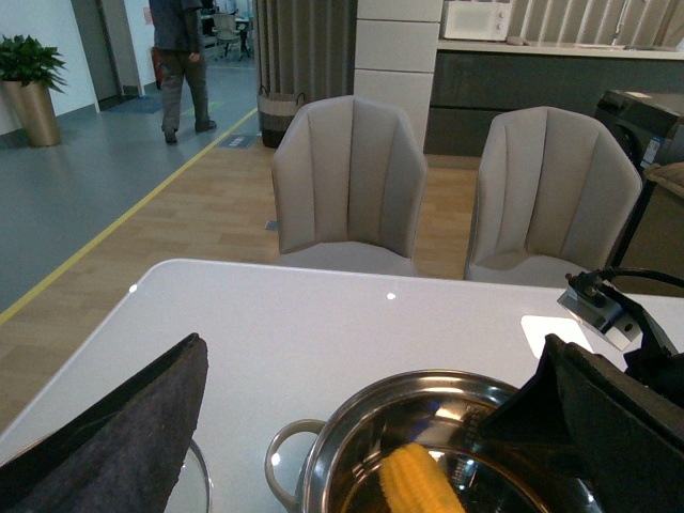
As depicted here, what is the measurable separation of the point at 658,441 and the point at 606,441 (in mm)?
13

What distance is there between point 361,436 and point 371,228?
112.1 cm

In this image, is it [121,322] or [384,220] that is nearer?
[121,322]

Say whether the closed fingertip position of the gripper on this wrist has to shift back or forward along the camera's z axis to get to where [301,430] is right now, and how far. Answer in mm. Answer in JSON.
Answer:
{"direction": "forward", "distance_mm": 259}

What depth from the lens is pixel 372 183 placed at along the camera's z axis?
1.380 m

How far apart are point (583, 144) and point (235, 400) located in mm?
1218

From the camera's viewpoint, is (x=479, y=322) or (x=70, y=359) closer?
(x=70, y=359)

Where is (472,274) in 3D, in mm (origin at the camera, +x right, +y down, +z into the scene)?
(412, 38, 1333)

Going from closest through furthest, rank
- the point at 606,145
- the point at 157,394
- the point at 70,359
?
the point at 157,394, the point at 70,359, the point at 606,145

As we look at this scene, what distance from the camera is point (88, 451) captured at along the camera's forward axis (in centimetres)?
6.4

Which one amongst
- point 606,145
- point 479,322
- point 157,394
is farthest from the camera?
point 606,145

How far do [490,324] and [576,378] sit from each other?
625mm

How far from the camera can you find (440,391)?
15.17 inches

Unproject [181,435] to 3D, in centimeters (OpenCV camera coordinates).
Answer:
(-3.3, 3.6, 8.8)

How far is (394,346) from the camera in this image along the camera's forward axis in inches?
25.01

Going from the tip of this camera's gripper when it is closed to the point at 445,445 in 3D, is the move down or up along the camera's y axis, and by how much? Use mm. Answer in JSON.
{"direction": "down", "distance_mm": 149}

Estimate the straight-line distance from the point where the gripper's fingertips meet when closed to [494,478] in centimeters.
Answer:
36.0

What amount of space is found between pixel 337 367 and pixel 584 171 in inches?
42.33

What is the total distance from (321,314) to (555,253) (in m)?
1.038

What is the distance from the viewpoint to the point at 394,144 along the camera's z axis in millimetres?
1310

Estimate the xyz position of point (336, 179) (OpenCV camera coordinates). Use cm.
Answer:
(-1.6, -27.1, 139.8)

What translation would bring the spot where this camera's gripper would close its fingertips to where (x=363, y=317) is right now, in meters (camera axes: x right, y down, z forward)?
(0.028, 0.069, 0.586)

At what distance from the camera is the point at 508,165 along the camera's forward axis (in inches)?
50.35

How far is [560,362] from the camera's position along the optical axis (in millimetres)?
99

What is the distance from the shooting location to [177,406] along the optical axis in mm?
85

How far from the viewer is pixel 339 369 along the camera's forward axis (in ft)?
1.949
